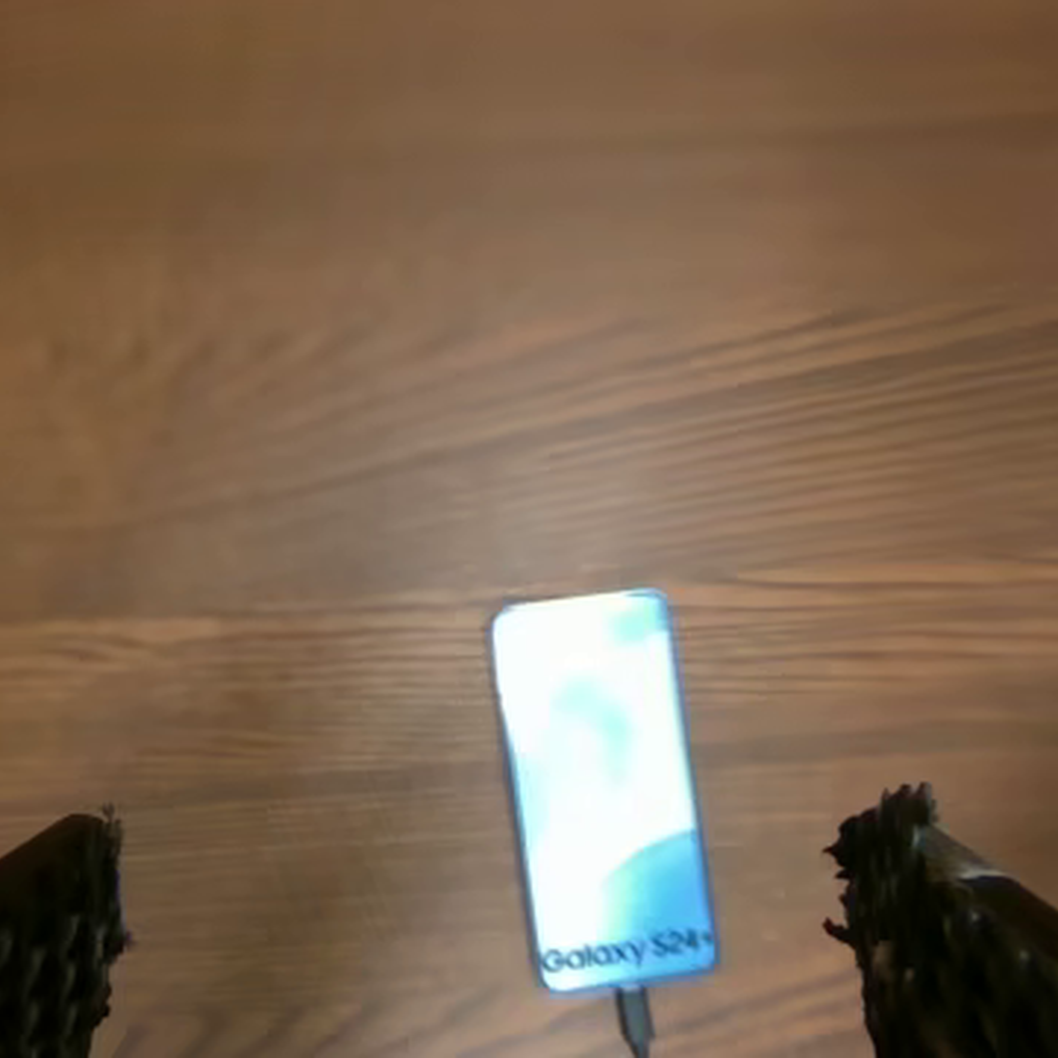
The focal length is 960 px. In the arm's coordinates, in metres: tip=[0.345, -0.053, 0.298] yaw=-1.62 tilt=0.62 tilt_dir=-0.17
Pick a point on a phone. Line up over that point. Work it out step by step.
Phone: at (621, 924)
Where the gripper would land: (389, 726)
Offset right in the picture ≈ 0.096 m
Offset up in the picture ≈ -0.078 m
Picture right, in the arm's axes = (cos(yaw), sin(yaw)) = (cos(-1.62), sin(-1.62)) = (-0.049, -0.999)
Picture up, in the arm's axes = (-sin(yaw), cos(yaw)) = (0.999, -0.049)
Move = offset right * picture right + offset up * picture up = 0.096 * (-0.049, -0.999) + (-0.078) * (0.999, -0.049) = (-0.083, -0.092) m
Goal = tip + move = (0.345, -0.053) + (-0.083, -0.092) = (0.262, -0.145) m
Length of the move = sqrt((-0.083)^2 + (-0.092)^2) = 0.124 m
Lined up already (within 0.02 m)? 0.124 >= 0.02, so no
